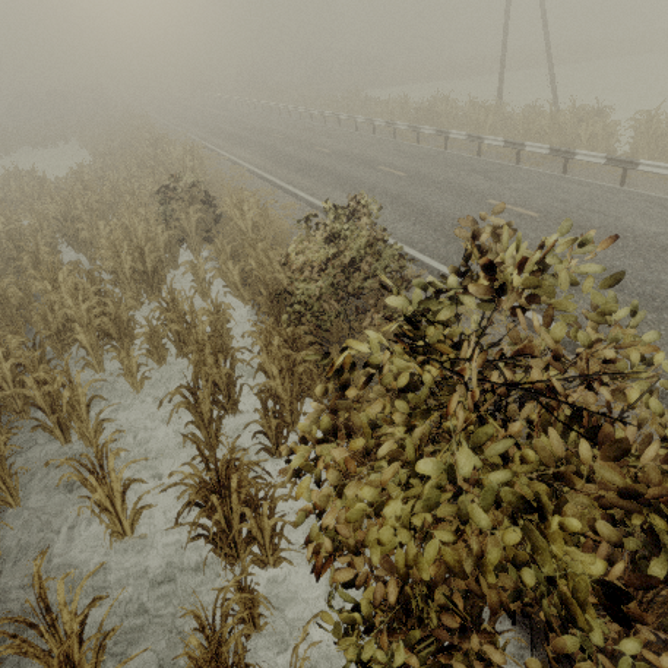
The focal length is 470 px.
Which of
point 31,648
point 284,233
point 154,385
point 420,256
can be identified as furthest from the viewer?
point 284,233

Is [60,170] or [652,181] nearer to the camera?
[652,181]

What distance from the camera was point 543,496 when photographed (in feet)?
8.32

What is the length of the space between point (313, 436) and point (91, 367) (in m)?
6.33

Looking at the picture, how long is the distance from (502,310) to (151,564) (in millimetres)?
7093

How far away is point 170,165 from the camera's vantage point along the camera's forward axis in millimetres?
17908

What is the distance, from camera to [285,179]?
60.0ft

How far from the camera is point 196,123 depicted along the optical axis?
3486cm

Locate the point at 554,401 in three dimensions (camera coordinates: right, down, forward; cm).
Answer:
(125, 37, 281)

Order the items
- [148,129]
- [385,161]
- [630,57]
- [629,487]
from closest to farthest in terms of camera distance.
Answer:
[629,487]
[385,161]
[148,129]
[630,57]

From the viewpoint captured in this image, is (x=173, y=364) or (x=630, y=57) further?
(x=630, y=57)

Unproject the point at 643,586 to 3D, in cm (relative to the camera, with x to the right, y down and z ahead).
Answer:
(163, 132, 273)

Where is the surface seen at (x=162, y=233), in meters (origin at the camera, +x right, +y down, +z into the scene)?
(-4.63, -2.75, 12.15)

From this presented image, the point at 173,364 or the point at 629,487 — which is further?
the point at 173,364

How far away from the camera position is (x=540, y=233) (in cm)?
1139

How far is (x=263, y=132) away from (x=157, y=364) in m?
23.0

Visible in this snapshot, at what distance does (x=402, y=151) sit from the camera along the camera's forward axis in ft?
65.8

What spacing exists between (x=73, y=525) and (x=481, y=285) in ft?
20.5

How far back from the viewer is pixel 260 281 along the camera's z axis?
9.65 meters

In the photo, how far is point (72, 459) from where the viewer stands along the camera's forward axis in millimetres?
5152
